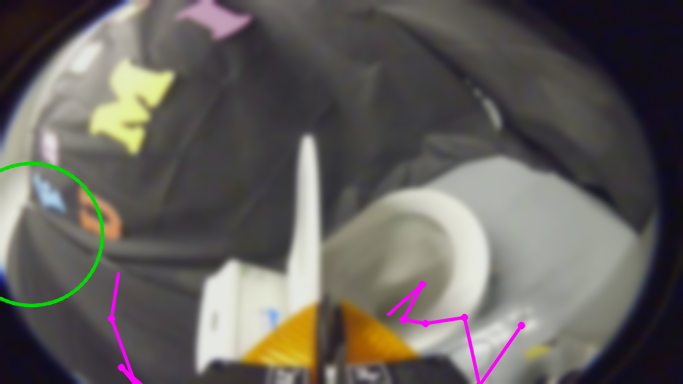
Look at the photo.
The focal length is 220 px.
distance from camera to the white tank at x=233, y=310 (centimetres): 37.3
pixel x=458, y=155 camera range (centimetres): 90.7
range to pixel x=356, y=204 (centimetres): 117.0
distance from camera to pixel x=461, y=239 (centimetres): 31.1
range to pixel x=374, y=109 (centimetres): 89.0
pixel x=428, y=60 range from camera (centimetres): 68.1
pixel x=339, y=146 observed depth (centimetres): 98.1
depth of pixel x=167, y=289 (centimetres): 91.5
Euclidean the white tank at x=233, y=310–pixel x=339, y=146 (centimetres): 82.8
